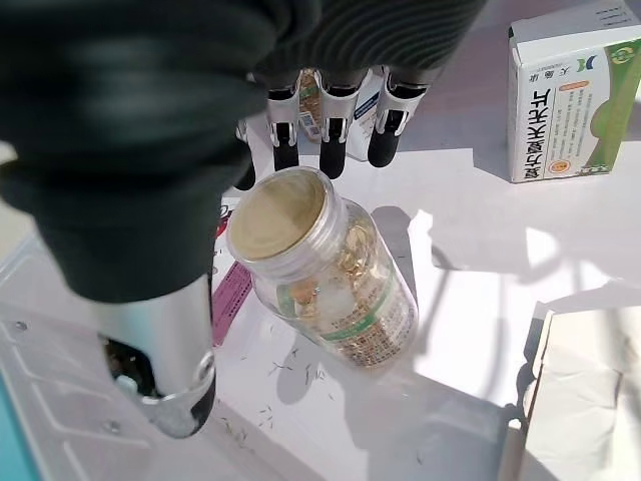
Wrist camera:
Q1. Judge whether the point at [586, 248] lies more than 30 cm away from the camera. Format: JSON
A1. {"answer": false}

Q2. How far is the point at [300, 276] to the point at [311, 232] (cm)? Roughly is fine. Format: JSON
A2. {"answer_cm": 2}

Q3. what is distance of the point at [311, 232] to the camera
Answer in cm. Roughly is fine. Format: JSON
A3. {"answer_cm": 10}

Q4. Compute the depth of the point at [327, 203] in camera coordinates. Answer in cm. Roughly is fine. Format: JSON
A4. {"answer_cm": 10}

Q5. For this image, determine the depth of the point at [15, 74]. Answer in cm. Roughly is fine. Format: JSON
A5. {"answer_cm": 4}

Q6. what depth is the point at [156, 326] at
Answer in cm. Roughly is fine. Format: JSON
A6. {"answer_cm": 6}

